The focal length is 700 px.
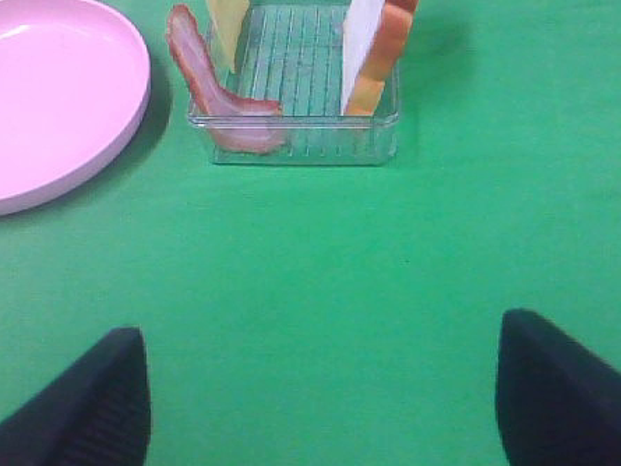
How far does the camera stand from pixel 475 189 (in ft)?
1.439

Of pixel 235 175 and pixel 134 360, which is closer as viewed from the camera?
pixel 134 360

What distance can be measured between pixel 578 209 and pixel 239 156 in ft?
0.710

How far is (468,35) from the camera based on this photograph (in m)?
0.526

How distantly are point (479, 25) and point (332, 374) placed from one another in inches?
12.10

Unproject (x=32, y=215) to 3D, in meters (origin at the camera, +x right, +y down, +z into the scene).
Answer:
(-0.177, -0.011, 0.447)

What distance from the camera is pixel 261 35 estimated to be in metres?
0.541

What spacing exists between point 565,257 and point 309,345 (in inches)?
6.17

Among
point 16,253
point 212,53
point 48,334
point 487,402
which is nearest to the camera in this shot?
point 487,402

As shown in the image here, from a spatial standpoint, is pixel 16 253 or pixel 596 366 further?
pixel 16 253

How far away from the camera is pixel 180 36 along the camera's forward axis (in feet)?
1.384

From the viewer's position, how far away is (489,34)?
0.525 meters

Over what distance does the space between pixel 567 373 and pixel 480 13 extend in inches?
19.49

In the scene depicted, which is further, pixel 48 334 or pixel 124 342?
pixel 48 334

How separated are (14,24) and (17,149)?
134mm

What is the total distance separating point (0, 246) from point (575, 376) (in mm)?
408

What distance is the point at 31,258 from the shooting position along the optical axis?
42.8 cm

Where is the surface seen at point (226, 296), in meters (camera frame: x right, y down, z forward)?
(-0.048, 0.036, 0.404)

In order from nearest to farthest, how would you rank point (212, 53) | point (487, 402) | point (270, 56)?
point (487, 402)
point (212, 53)
point (270, 56)

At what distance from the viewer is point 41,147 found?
46.7 centimetres

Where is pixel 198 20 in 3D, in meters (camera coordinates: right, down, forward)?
(-0.090, -0.172, 0.554)

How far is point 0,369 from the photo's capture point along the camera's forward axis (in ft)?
1.270

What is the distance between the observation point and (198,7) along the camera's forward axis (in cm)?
56.4
